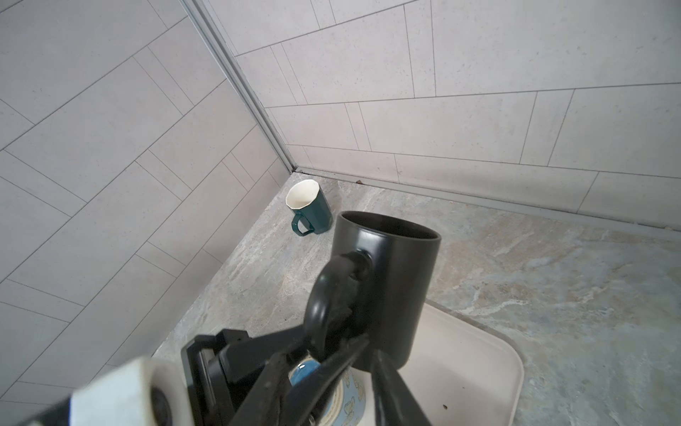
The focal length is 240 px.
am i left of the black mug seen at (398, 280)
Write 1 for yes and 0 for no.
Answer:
1
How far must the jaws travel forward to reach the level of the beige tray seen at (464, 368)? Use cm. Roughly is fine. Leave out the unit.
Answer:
16
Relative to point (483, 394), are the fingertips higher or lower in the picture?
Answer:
higher
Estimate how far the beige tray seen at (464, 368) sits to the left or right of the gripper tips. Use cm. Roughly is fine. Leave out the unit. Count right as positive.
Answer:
20
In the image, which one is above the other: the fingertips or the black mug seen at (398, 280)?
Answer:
the black mug seen at (398, 280)
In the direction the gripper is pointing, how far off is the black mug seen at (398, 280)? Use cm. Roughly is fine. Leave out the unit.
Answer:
6
